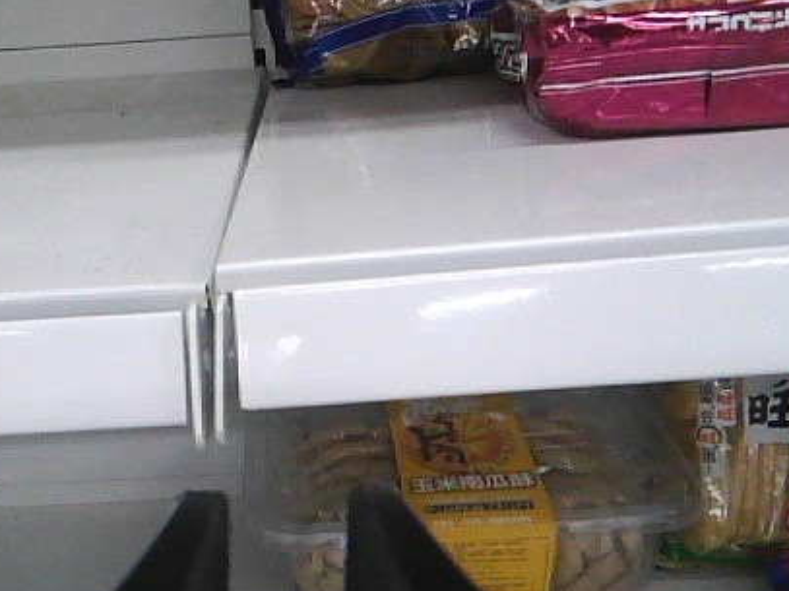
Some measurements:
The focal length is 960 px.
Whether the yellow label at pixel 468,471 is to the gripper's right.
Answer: yep
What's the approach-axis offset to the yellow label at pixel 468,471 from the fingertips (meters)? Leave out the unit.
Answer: 0.355
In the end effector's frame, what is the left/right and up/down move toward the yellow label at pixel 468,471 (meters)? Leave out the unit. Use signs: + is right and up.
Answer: [0.104, -0.193]
